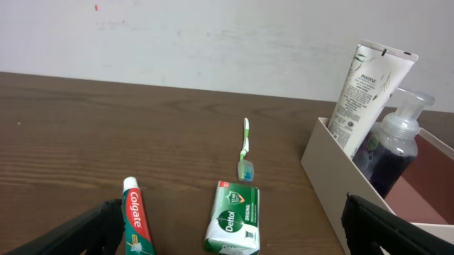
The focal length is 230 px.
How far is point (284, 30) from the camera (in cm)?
55.0
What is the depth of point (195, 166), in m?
0.36
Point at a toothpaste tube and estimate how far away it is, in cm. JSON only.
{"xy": [137, 236], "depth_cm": 23.5}
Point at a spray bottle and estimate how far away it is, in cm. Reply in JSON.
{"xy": [386, 153], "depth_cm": 29.8}
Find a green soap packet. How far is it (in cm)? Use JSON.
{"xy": [232, 237], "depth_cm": 23.7}
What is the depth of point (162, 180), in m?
0.33
